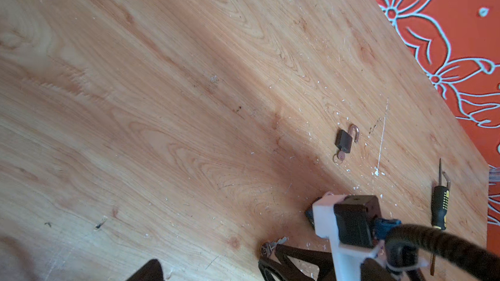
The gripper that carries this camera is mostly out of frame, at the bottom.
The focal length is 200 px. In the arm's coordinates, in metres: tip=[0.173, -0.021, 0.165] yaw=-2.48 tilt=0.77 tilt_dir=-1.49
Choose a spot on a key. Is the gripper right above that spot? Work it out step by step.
Key: at (265, 250)
Where the gripper would land: (192, 222)
Error right in the picture ≈ 0.095 m
Error up in the picture ≈ -0.040 m
Picture right, in the arm's axes = (cos(yaw), sin(yaw)) = (cos(-2.48), sin(-2.48)) = (-0.789, -0.614)
Picture up, in the arm's axes = (-sin(yaw), cos(yaw)) = (0.614, -0.789)
Move = error right × picture right + error up × picture up = 0.095 × (-0.789, -0.614) + (-0.040) × (0.614, -0.789) = (-0.100, -0.027) m
Goal = tip + move = (0.173, -0.021) + (-0.100, -0.027) = (0.073, -0.048) m
Length of the move = √((-0.100)² + (-0.027)²) = 0.104 m
Lined up (within 0.02 m)? 0.104 ≥ 0.02, so no
